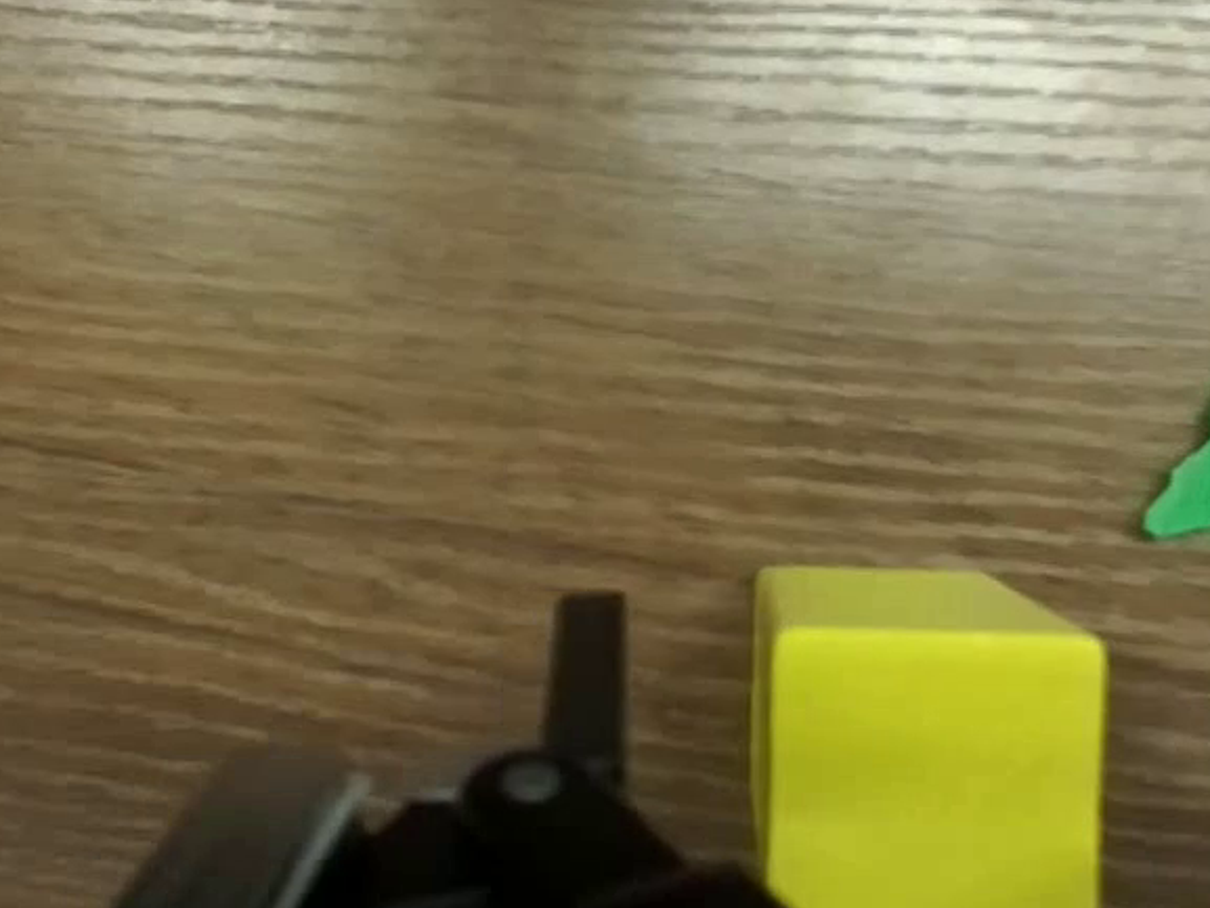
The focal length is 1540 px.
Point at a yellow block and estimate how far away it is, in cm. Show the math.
Pixel: (936, 793)
Edges: (750, 758), (1104, 770)
Size in pixels = √((1104 − 750)² + (770 − 758)²) = 354 px
Actual size ≈ 3.5 cm
Distance from the camera = focal length × actual size / size in pixels = 1540 × 3.5 / 354 = 15.2 cm
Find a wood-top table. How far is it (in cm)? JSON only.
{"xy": [166, 275], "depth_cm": 20.5}
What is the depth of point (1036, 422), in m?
0.202
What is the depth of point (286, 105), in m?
0.203
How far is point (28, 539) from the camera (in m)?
0.208
